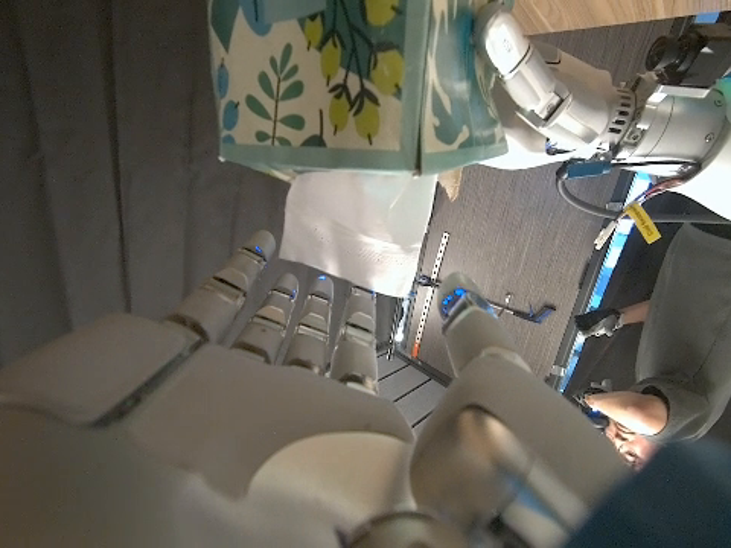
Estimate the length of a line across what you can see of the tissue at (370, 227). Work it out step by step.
Actual size ≈ 5.9 cm
Endpoints: (285, 212), (424, 238)
Apparent size = √((424 - 285)² + (238 - 212)²) = 141 px
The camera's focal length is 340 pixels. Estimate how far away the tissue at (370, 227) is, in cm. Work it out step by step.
Distance from the camera = focal length × actual size / apparent size = 340 × 5.9 / 141 = 14.2 cm
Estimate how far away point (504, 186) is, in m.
1.92
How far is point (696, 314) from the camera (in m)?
1.20
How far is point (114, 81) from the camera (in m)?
0.49
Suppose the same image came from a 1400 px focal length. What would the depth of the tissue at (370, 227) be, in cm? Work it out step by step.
Distance from the camera = focal length × actual size / apparent size = 1400 × 5.9 / 141 = 58.6 cm
